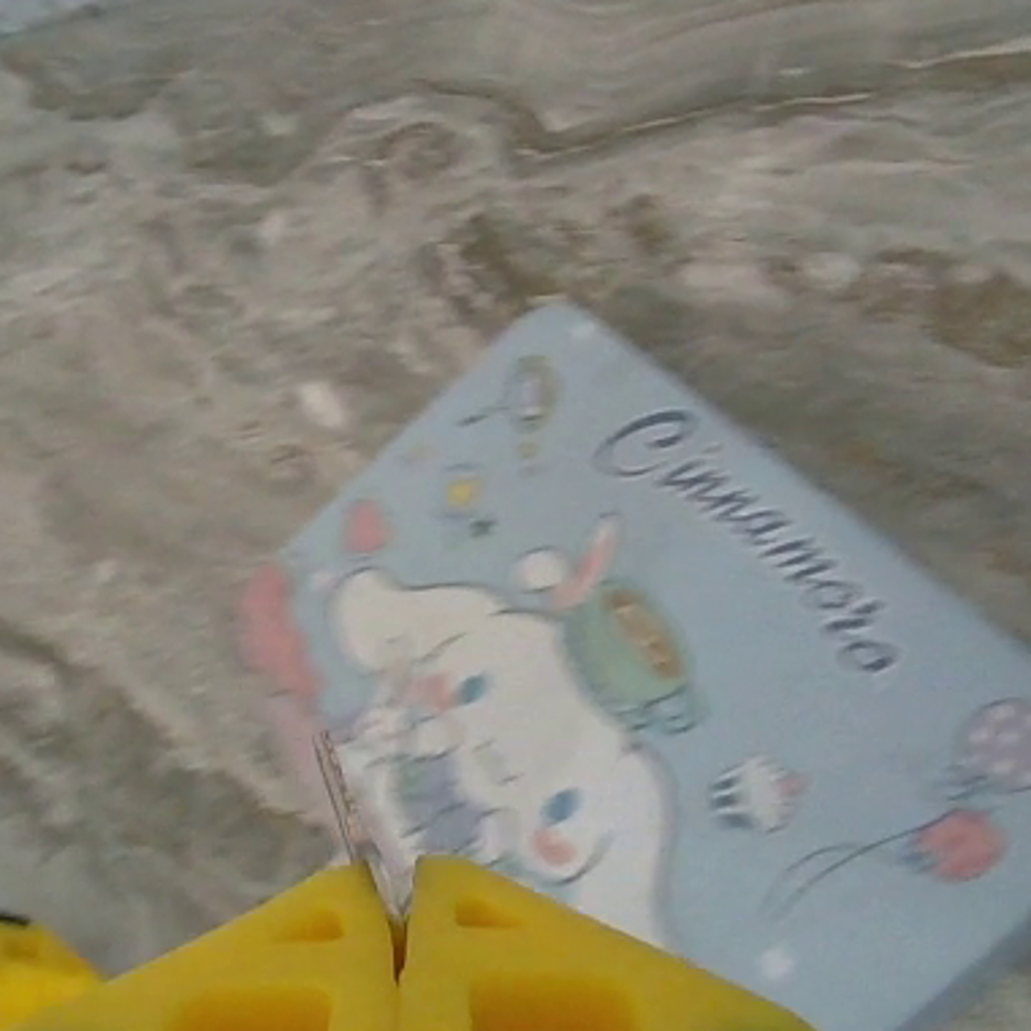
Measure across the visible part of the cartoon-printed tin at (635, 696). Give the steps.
True span: about 17.5 cm
Edge pixels: (356, 481), (995, 973)
Apparent span = sqrt((995 - 356)^2 + (973 - 481)^2) = 806 px
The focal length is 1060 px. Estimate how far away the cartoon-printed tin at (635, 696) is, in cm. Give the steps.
Depth = focal length * true span / apparent span = 1060 * 17.5 / 806 = 23.0 cm
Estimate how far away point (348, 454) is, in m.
0.395
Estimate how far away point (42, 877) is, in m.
0.382
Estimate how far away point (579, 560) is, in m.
0.239
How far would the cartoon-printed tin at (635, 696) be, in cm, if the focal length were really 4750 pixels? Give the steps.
Depth = focal length * true span / apparent span = 4750 * 17.5 / 806 = 103.1 cm
